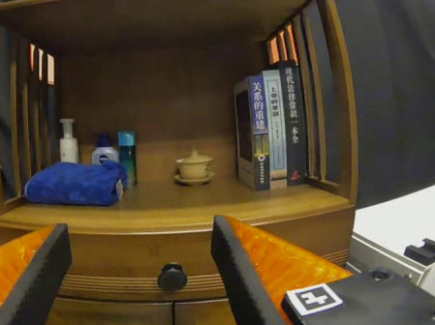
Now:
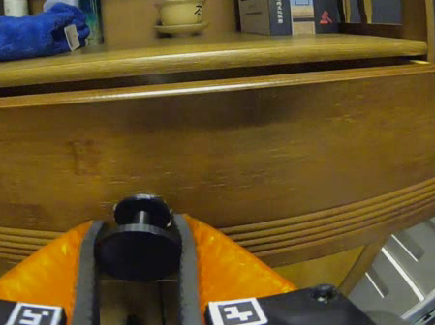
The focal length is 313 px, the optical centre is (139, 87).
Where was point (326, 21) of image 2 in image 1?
[296, 177]
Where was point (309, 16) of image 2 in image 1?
[283, 176]
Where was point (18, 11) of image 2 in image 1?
[72, 156]
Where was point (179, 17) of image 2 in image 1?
[193, 173]
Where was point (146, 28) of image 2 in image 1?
[168, 174]
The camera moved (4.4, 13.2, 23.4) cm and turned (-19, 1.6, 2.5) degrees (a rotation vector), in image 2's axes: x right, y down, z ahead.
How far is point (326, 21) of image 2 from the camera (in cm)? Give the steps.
In image 1: (296, 177)
Lens distortion: too large to triangulate
Depth ≈ 42.8 cm
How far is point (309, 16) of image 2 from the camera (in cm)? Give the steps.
In image 1: (283, 176)
Lens distortion: too large to triangulate
Depth ≈ 43.1 cm
